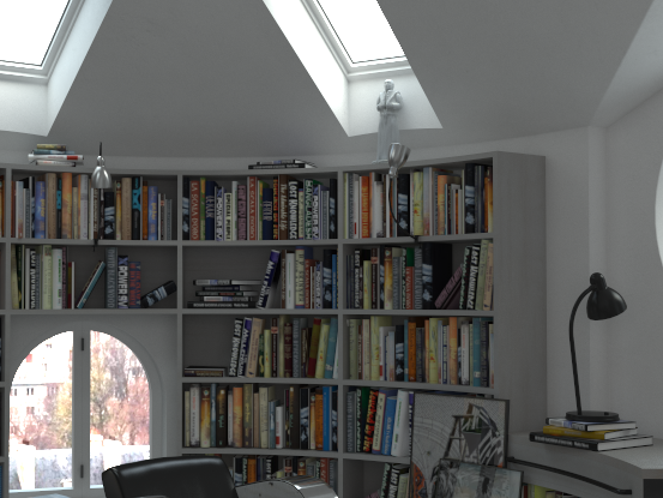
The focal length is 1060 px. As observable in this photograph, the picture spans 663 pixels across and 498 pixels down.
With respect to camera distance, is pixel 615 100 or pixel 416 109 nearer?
pixel 615 100

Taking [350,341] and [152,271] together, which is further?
[152,271]

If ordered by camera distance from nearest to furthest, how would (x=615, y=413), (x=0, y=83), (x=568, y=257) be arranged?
1. (x=615, y=413)
2. (x=568, y=257)
3. (x=0, y=83)

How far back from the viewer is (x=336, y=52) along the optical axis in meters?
5.87

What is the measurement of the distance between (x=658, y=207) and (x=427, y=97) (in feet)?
4.23

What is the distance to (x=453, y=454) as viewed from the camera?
207 inches

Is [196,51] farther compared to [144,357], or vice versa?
[144,357]

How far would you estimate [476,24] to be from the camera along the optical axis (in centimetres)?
490

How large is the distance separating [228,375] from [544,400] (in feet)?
5.66

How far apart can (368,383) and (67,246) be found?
188 centimetres

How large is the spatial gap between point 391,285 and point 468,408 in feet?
2.68

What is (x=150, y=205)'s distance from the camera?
19.3 feet

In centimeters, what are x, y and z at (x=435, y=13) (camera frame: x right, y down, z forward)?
(48, -109, 496)

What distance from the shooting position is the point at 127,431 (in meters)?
32.1

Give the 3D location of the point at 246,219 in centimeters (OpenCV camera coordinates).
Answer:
(-48, -17, 593)

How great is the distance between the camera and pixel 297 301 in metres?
5.87

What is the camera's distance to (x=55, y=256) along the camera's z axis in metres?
5.73

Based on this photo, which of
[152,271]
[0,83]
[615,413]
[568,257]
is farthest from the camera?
[152,271]

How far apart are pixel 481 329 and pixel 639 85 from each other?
1369 mm

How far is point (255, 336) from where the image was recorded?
5.88 m

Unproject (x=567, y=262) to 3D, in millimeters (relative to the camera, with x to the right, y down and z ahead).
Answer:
(1156, 66, 5272)

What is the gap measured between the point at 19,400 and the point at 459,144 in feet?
88.0

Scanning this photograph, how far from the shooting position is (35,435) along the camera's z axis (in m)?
30.5
